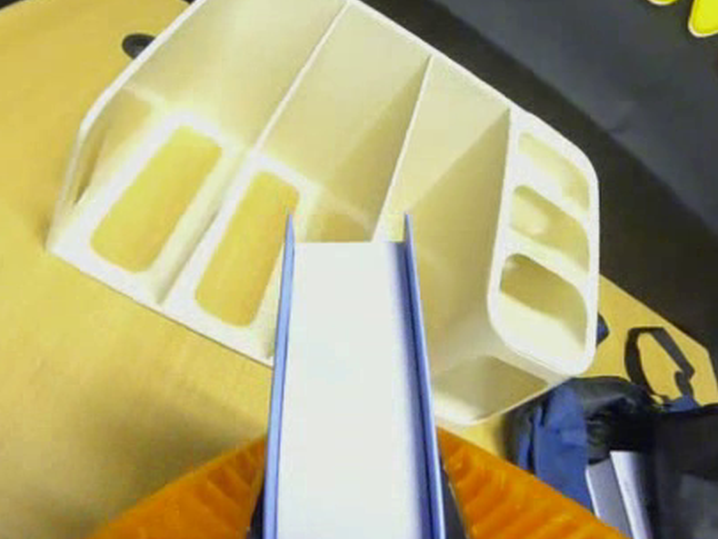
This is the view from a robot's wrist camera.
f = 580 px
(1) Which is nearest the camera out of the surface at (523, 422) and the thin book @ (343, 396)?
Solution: thin book @ (343, 396)
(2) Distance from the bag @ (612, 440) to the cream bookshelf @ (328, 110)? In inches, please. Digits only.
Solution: 16.6
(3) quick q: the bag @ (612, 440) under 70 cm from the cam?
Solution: Yes.
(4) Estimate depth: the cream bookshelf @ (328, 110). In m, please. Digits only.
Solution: 0.451
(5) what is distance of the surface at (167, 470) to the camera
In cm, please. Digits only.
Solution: 28.7
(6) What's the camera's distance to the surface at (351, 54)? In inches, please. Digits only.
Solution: 16.2
